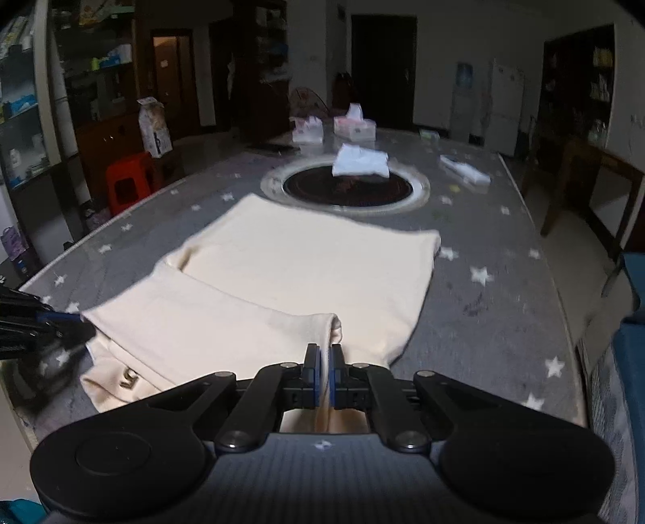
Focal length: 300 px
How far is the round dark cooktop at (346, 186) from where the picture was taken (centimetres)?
~52.3 centimetres
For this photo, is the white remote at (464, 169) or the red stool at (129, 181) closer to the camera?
The white remote
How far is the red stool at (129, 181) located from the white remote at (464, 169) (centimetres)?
~196.9 centimetres
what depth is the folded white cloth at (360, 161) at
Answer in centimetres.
~61.9 centimetres
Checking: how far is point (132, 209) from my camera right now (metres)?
~0.475 metres
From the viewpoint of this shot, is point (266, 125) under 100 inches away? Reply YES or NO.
NO
